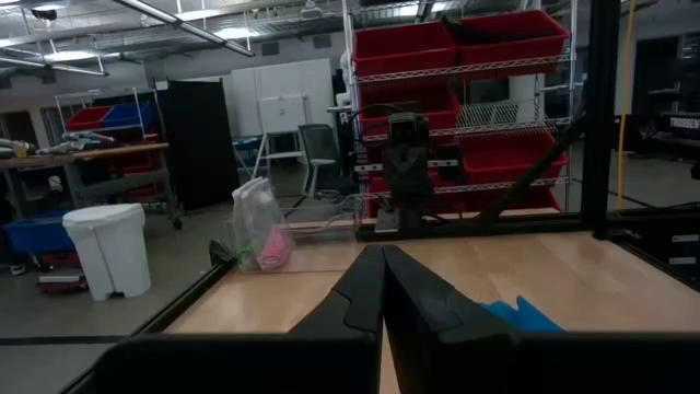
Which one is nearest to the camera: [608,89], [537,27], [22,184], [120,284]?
[608,89]

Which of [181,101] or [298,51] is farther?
[298,51]

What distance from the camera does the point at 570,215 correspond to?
0.74 m

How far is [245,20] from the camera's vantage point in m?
4.66

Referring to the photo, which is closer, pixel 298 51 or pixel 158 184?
pixel 158 184

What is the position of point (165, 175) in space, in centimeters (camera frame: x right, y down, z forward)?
(-199.8, -26.3, 377.2)

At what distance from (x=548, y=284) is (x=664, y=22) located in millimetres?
5892

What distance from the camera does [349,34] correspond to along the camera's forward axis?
2.05m

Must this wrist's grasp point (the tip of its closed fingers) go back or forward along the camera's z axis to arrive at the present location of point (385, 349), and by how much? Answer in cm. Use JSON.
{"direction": "forward", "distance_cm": 29.8}

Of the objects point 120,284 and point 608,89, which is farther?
point 120,284

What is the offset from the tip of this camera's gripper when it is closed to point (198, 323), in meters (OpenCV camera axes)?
(-0.230, 0.157, 0.394)

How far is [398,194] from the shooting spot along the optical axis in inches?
29.55

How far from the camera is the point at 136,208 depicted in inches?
93.44

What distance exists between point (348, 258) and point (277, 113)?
14.810 ft

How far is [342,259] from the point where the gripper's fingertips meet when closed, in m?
0.58

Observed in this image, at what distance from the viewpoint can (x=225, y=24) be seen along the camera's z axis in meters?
4.74

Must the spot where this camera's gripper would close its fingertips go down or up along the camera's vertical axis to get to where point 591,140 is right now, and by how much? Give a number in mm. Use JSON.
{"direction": "up", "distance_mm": 132}

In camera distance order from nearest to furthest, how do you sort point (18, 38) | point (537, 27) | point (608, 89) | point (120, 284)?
1. point (608, 89)
2. point (537, 27)
3. point (120, 284)
4. point (18, 38)

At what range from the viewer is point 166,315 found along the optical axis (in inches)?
20.13

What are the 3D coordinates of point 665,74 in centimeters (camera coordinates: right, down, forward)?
(414.0, -165.4, 462.9)

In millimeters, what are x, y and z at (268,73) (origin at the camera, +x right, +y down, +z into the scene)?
(-1140, -1718, 4805)

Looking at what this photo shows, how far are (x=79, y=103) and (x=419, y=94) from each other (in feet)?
16.52

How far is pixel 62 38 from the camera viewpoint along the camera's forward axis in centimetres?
462.7

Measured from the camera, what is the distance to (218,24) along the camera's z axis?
473.4cm

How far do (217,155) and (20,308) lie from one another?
2.59 metres

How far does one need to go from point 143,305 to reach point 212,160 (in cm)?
257.7

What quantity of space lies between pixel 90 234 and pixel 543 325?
2649mm
